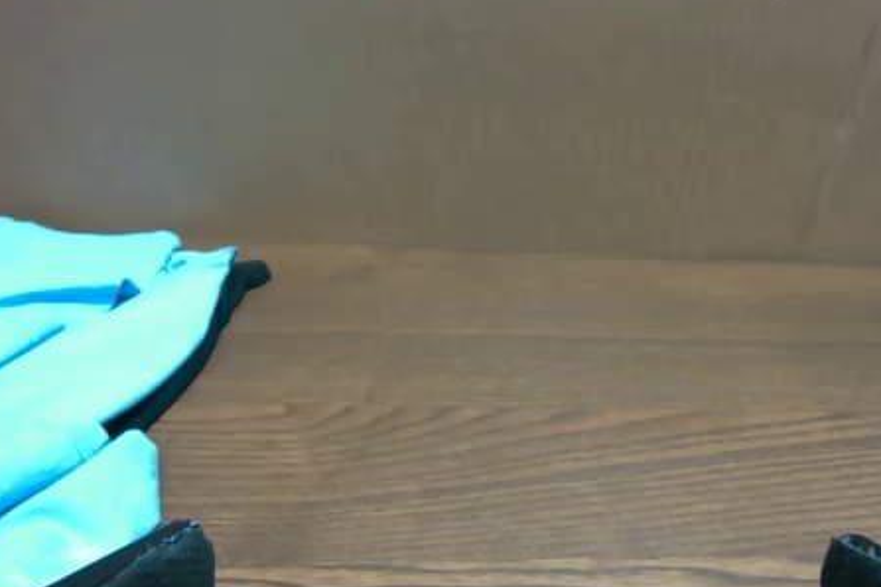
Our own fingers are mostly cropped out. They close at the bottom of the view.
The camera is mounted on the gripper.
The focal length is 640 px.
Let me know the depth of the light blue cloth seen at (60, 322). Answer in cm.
~39.9 centimetres

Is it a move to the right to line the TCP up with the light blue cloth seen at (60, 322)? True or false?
false

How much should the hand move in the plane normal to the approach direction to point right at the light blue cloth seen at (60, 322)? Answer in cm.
29.0 centimetres to the left; 9.7 centimetres down

